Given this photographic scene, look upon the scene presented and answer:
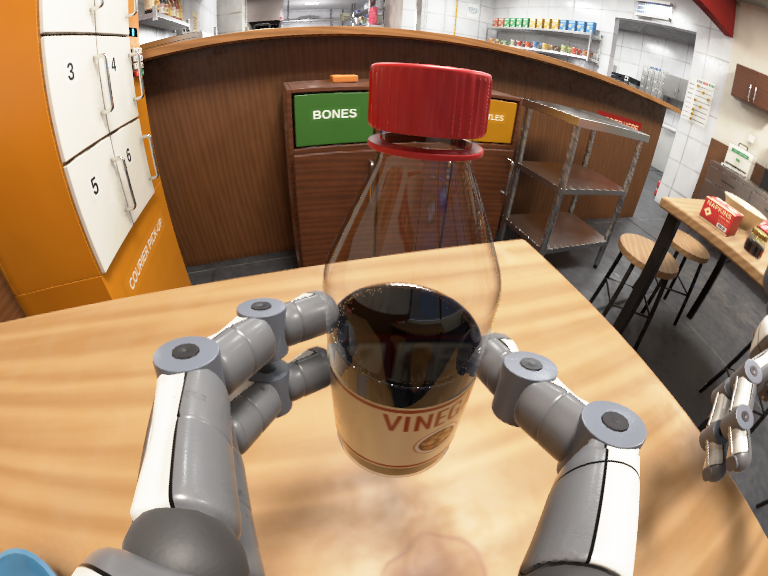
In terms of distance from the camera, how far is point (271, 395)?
102 mm

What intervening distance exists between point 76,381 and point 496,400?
0.36 m

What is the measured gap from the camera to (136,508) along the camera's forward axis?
0.108 ft

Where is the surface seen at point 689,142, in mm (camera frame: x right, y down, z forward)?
(3264, -1554, 2403)

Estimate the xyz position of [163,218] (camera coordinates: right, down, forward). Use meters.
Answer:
(-0.895, -0.282, 1.179)

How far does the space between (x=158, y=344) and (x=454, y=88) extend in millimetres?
330

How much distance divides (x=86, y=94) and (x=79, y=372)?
0.76 metres

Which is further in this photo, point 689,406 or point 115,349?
point 689,406

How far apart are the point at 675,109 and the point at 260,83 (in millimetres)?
2862

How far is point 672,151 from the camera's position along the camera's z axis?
2651 mm

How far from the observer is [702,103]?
6.808ft

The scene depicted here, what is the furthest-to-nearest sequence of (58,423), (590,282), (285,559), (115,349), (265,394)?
1. (590,282)
2. (115,349)
3. (58,423)
4. (285,559)
5. (265,394)

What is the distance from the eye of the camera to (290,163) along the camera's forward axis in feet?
3.75

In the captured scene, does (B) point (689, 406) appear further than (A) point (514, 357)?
Yes

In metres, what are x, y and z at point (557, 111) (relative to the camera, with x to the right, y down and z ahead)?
(0.735, -0.748, 1.196)

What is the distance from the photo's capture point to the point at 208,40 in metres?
0.92

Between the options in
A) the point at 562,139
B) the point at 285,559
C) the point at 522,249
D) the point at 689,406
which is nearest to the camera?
the point at 285,559

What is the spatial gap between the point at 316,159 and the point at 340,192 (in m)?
0.16

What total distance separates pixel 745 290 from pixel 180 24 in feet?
16.64

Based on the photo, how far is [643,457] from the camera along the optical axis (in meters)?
0.20

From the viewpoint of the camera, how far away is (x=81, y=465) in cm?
17.0

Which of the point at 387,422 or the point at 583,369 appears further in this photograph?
the point at 583,369

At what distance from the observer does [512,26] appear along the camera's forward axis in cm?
425.0
